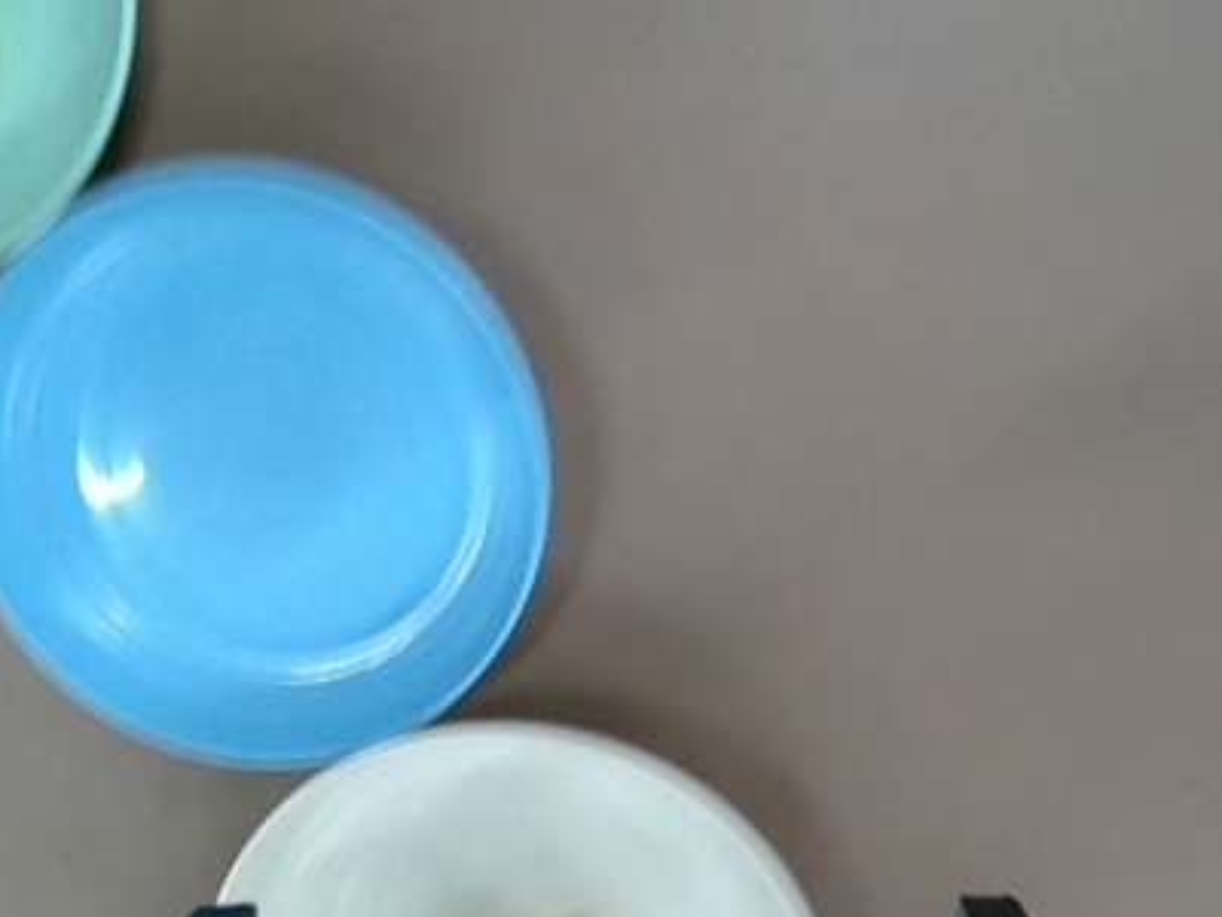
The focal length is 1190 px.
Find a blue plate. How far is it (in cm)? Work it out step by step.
Pixel: (248, 463)
Edges: (35, 247), (471, 684)
Apparent size = √((471 − 35)² + (684 − 247)²) = 617 px
Real size ≈ 19.7 cm
Distance = focal length × real size / apparent size = 1190 × 19.7 / 617 = 38.0 cm
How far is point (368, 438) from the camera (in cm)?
39.8
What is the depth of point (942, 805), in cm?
42.7
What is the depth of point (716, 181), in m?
0.381
